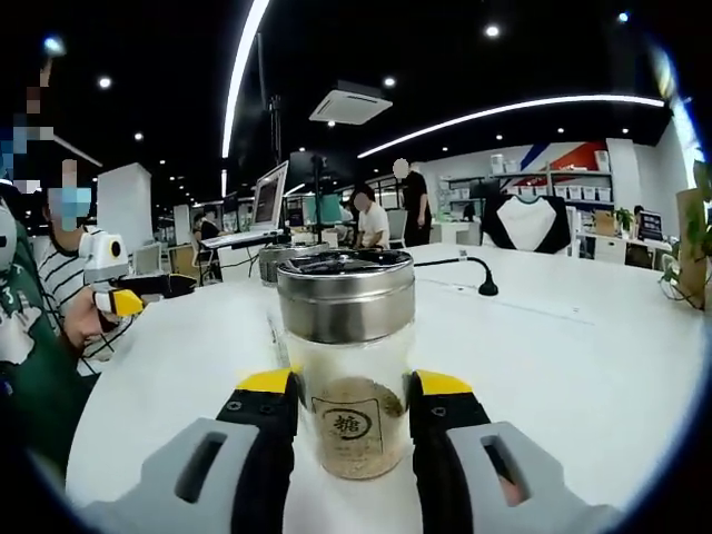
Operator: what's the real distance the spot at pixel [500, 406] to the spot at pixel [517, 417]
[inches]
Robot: 0.7 inches
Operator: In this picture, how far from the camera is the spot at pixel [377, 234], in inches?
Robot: 97.3 inches
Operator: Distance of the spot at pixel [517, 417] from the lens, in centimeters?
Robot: 11.0 centimeters
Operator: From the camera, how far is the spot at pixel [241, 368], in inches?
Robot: 8.1 inches
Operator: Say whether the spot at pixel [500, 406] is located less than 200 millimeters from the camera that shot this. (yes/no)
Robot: yes
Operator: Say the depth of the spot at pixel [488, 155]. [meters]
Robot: 4.391 meters
